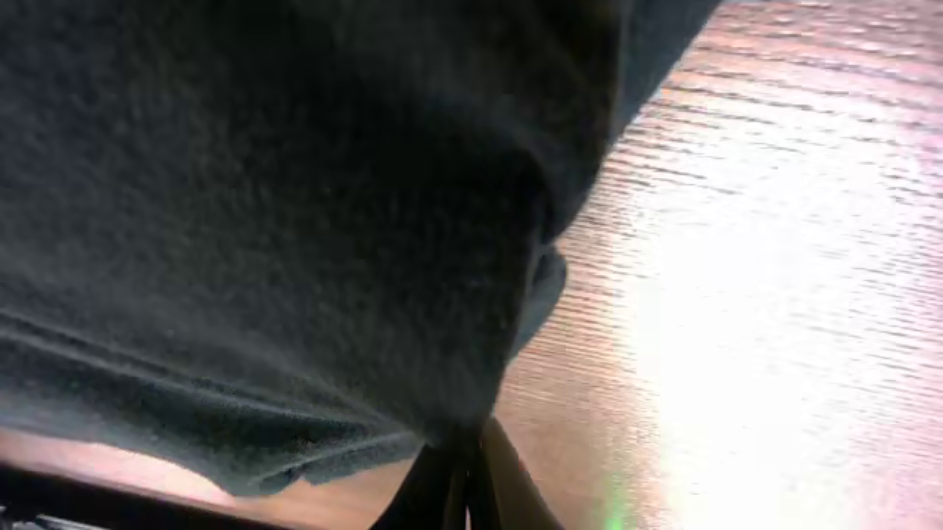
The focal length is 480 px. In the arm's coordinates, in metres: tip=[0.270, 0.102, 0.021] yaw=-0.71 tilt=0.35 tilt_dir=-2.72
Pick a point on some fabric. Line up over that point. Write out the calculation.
Fabric: pixel (295, 221)
Going straight down, the gripper lands at: (475, 385)
Offset right in the picture ≈ -0.038 m
Offset up in the picture ≈ 0.032 m
Picture right, in the arm's axes = (cos(yaw), sin(yaw)) = (cos(-0.71), sin(-0.71)) = (0.758, -0.652)
Picture up, in the arm's axes = (-sin(yaw), cos(yaw)) = (0.652, 0.758)
Move = offset right × picture right + offset up × picture up = -0.038 × (0.758, -0.652) + 0.032 × (0.652, 0.758) = (-0.008, 0.049) m
Goal = tip + move = (0.270, 0.102) + (-0.008, 0.049) = (0.262, 0.151) m
Distance to move = √((-0.008)² + 0.049²) = 0.050 m
Lined up already (within 0.02 m)? 0.050 ≥ 0.02, so no
